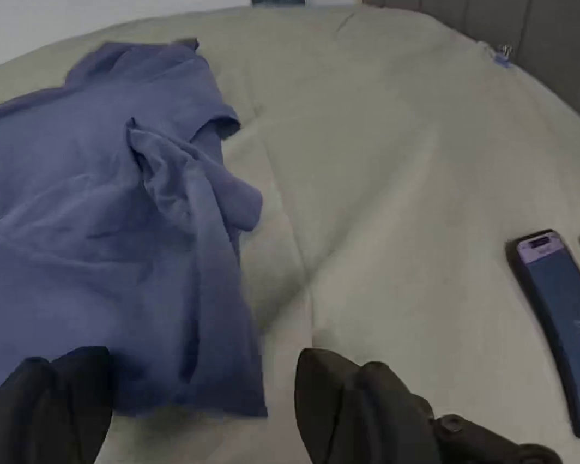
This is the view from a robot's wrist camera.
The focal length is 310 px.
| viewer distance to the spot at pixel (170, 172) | 221 mm |
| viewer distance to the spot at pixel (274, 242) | 181 mm |
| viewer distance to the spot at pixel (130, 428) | 110 mm |
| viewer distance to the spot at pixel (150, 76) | 303 mm |
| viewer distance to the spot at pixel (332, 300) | 161 mm |
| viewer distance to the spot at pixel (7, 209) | 204 mm |
